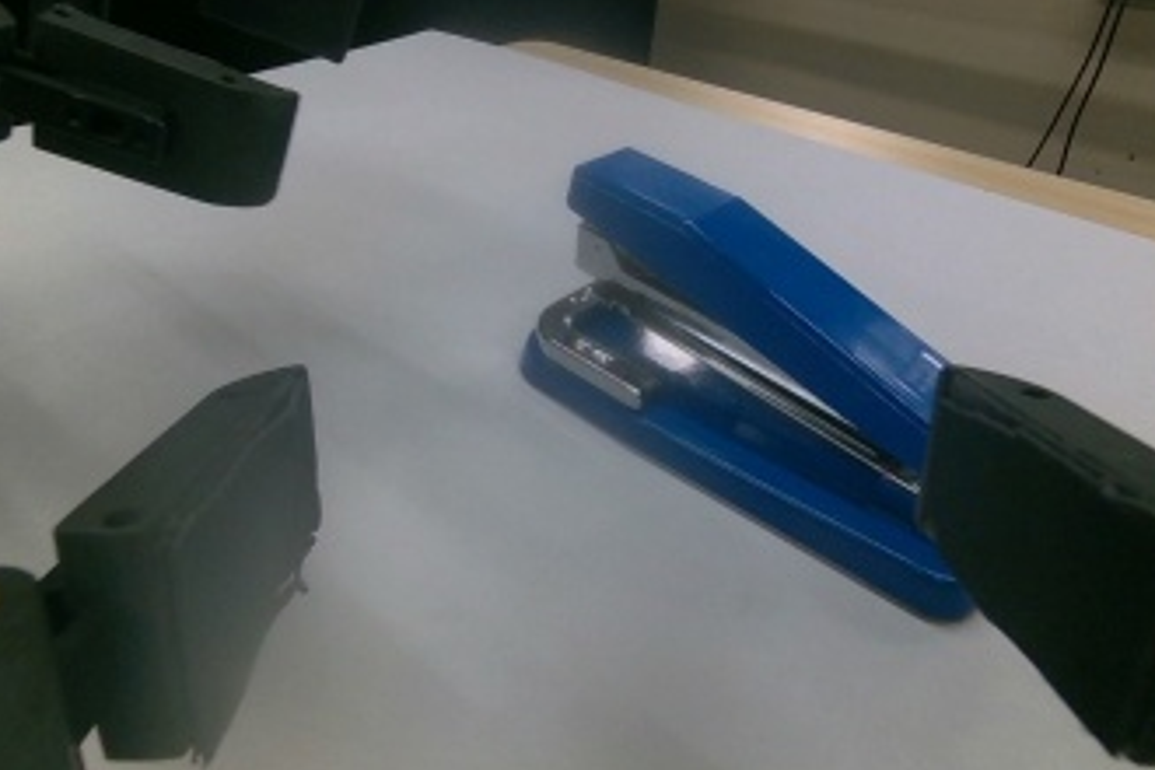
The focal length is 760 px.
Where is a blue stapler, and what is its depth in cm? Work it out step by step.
Pixel: (722, 351)
Edges: (711, 493), (841, 277)
Span in pixels = √((841 - 711)² + (493 - 277)²) = 252 px
Physical span ≈ 6.1 cm
Distance from the camera = focal length · physical span / span in pixels = 760 · 6.1 / 252 = 18.4 cm
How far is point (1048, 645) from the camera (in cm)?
6.8
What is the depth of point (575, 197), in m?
0.206
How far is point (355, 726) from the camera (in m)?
0.143
